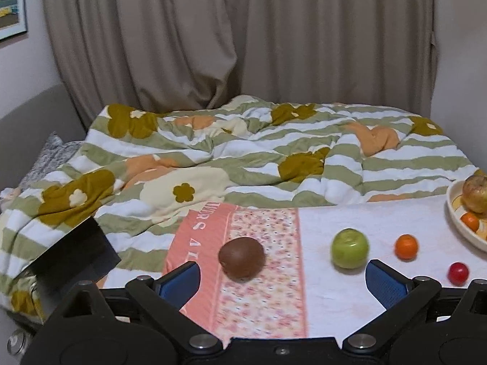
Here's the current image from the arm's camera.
Would the NumPy slice img[:, img.shape[1] // 2:] include the green apple?
yes
Does the green apple fall inside the left half of the frame?
no
Hooking the black box at x=72, y=258 and towing it leftward across the picture would take it which way, away from the centre or toward the centre?
away from the centre
Panning which way, right or left, would bring the black box at x=72, y=258 through the centre of the view before it exits?
left
Turned a quarter turn clockwise, would the brown kiwi sit above the small red fruit at x=457, y=272 in the picture?
yes
